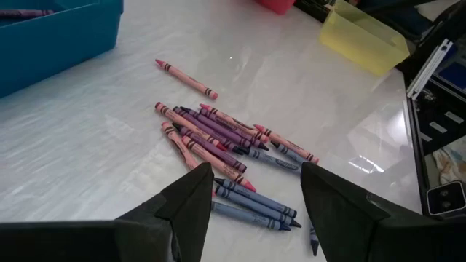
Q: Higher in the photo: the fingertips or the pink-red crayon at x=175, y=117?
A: The pink-red crayon at x=175, y=117 is higher in the photo.
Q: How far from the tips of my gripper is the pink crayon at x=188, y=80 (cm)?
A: It measures 21.6 cm.
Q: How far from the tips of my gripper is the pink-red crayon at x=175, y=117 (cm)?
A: It measures 16.1 cm.
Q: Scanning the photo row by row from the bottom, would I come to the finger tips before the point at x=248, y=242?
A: No.
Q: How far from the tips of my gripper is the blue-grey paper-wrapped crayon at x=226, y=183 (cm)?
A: It measures 11.6 cm.
